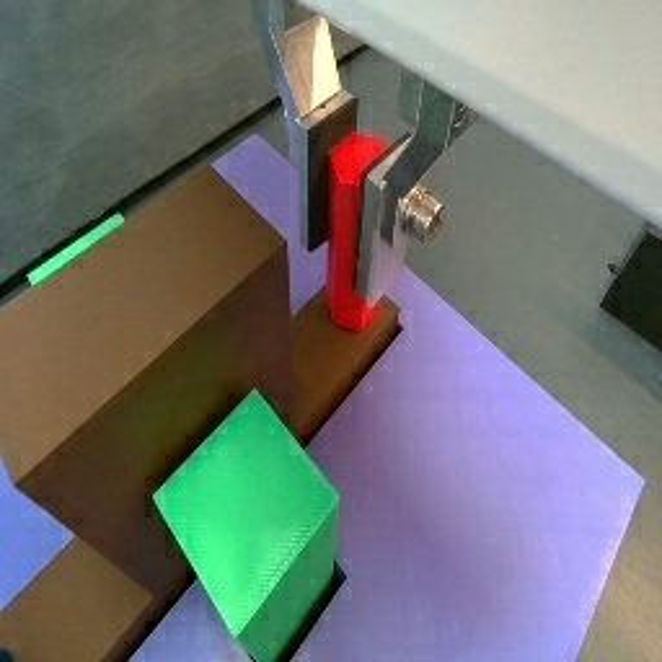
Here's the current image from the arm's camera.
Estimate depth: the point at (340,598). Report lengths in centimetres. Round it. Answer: Approximately 13cm
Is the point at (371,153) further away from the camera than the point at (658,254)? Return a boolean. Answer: False
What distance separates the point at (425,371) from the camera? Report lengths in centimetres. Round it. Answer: Approximately 17cm
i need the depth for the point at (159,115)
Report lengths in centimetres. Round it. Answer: Approximately 30cm
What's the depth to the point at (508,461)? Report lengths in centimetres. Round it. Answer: Approximately 15cm
